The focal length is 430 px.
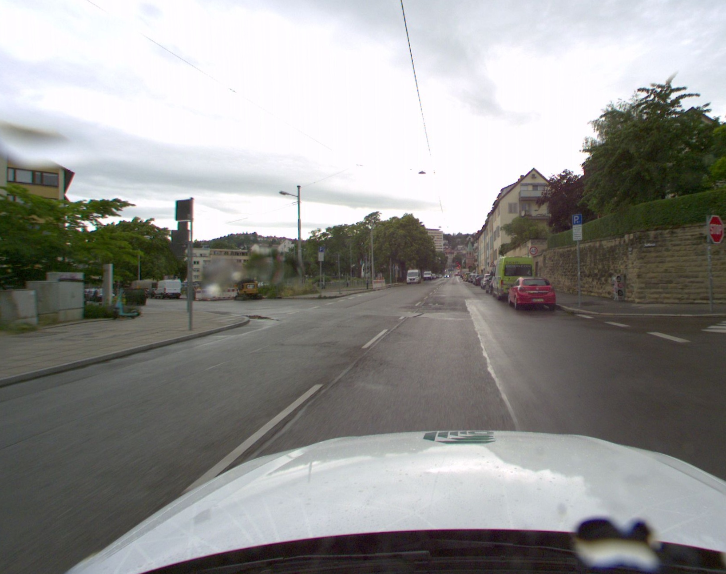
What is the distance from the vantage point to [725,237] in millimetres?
13026

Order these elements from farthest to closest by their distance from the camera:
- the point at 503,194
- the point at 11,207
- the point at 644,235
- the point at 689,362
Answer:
1. the point at 503,194
2. the point at 11,207
3. the point at 644,235
4. the point at 689,362

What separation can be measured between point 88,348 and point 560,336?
1017 centimetres

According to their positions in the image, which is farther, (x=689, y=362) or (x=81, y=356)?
(x=81, y=356)

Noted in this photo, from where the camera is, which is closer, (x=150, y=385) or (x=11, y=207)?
(x=150, y=385)

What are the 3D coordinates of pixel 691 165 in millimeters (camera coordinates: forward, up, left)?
(16278, 5272, -14476)

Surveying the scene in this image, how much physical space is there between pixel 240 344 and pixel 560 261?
24795mm

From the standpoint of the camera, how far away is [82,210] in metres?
20.2

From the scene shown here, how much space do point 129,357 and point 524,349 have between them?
8.02 metres

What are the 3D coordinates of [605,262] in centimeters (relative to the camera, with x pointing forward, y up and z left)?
(1946, 116, -1211)

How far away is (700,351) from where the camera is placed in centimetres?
645

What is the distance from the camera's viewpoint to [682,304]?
13.7 meters

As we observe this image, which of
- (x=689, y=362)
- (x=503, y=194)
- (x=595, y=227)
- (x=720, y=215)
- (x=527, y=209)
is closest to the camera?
(x=689, y=362)

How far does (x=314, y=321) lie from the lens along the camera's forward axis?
15.0 meters

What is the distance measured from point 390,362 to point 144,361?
4849 mm

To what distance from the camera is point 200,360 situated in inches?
352

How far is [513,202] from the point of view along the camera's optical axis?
6408cm

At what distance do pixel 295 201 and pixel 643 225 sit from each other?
30.8 metres

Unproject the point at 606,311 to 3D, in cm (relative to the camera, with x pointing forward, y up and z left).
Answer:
(1439, -91, -895)

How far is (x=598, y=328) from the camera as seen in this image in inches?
389

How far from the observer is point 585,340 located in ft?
26.9

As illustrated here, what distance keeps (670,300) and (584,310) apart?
3.52 m

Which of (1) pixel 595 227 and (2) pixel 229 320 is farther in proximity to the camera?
(1) pixel 595 227
